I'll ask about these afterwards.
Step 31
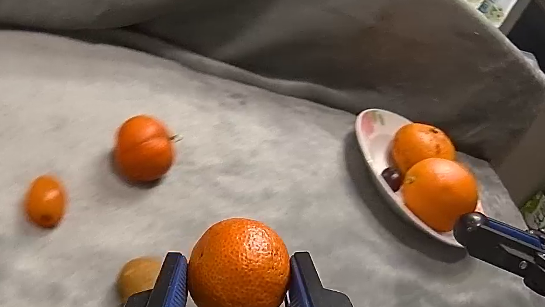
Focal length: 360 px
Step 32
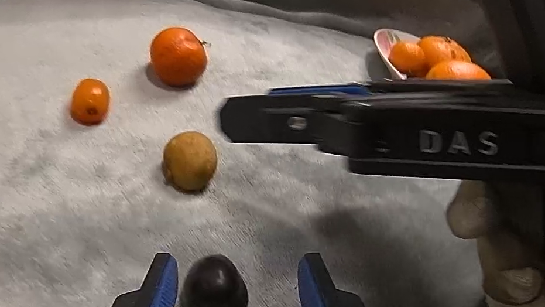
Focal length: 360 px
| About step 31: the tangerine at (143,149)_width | 3.8 cm. |
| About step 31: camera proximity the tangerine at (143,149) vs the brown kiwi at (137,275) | The brown kiwi. |
